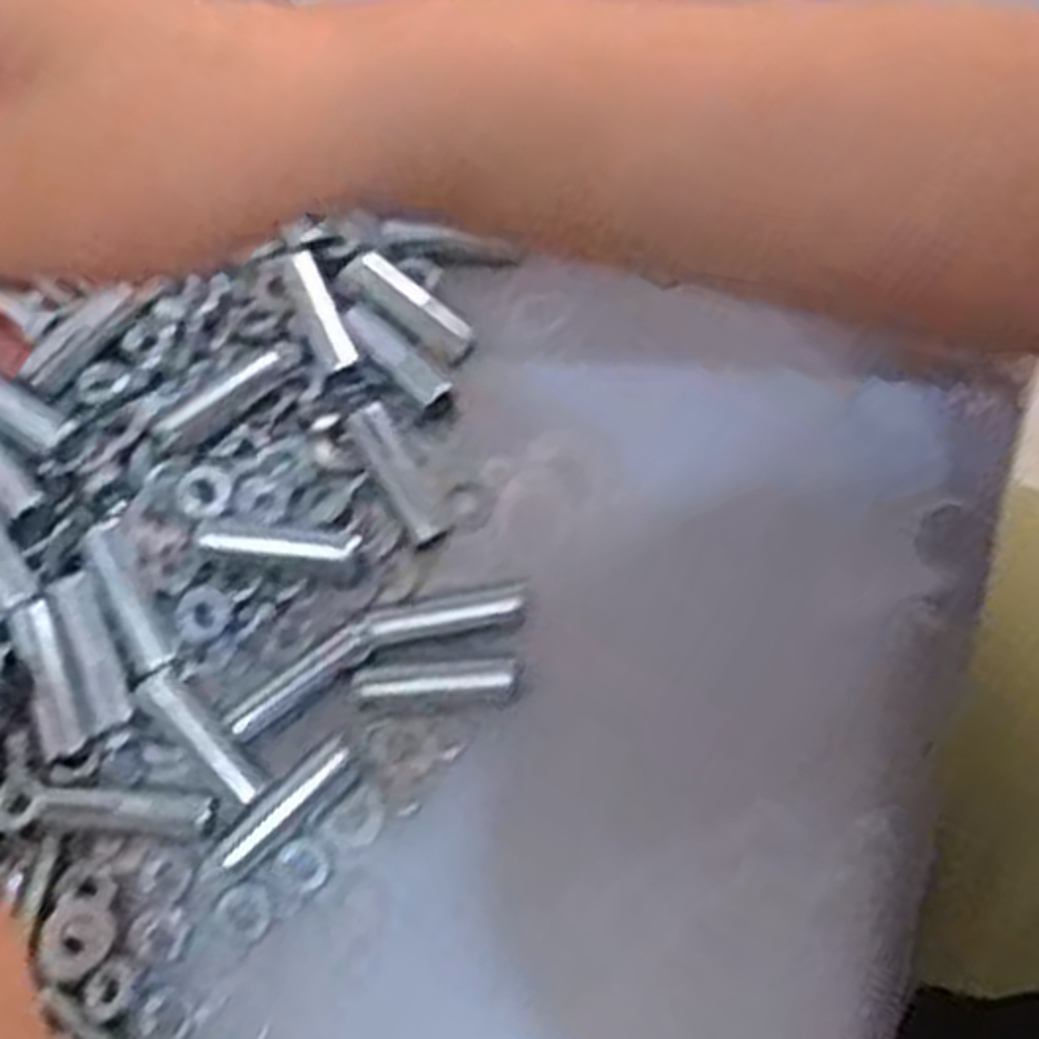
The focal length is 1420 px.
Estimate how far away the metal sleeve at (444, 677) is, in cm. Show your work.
Edge pixels: (351, 679), (518, 679)
True size ~ 4.1 cm
Size in the image = 518 - 351 = 167 px
Distance = focal length * true size / size in the image = 1420 * 4.1 / 167 = 34.9 cm
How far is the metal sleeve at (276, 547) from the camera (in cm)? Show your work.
Edge pixels: (191, 542), (362, 560)
True size ~ 4.4 cm
Size in the image = sqrt((362 - 191)**2 + (560 - 542)**2) = 172 px
Distance = focal length * true size / size in the image = 1420 * 4.4 / 172 = 36.3 cm
